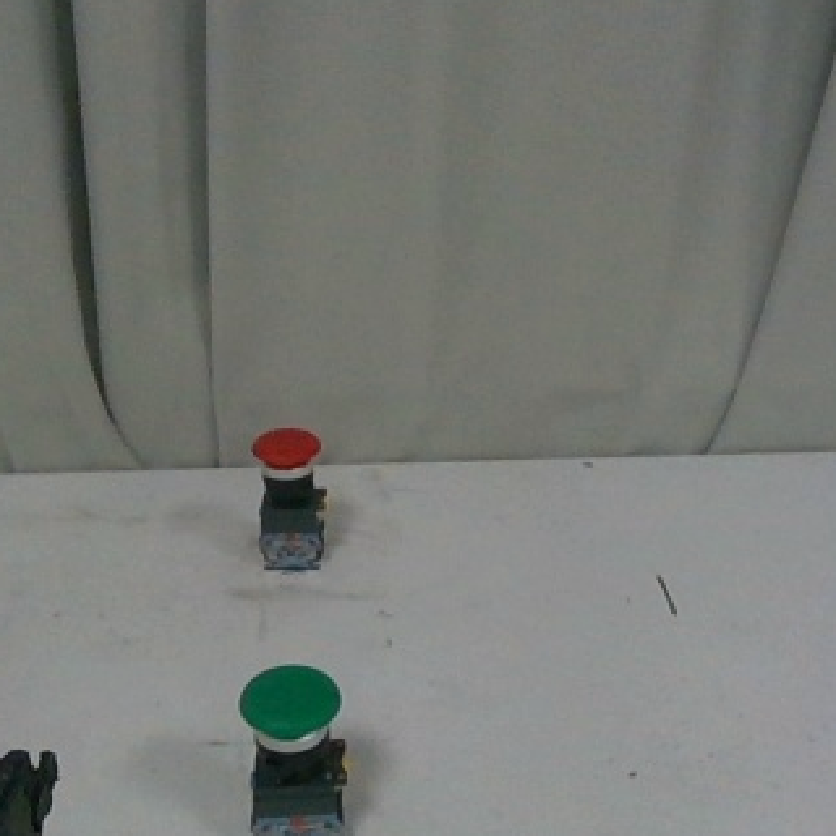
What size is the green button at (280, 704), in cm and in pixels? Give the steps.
Real span ≈ 3.6 cm
Opposite edges: (245, 717), (337, 686)
Span in the image = √((337 − 245)² + (717 − 686)²) = 97 px
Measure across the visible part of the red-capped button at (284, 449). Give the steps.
Real span ≈ 3.6 cm
Opposite edges: (254, 449), (320, 449)
Span in the image = 320 − 254 = 66 px
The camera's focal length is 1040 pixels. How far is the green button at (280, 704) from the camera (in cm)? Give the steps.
Depth = focal length × real span / span in the image = 1040 × 3.6 / 97 = 38.6 cm
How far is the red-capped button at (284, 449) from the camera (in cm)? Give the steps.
Depth = focal length × real span / span in the image = 1040 × 3.6 / 66 = 56.7 cm
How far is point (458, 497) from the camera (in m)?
0.66
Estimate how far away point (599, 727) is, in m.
0.48
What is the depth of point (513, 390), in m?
0.67
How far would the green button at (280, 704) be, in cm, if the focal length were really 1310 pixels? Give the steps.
Depth = focal length × real span / span in the image = 1310 × 3.6 / 97 = 48.6 cm
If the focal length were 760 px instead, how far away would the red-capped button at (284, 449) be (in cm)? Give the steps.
Depth = focal length × real span / span in the image = 760 × 3.6 / 66 = 41.5 cm
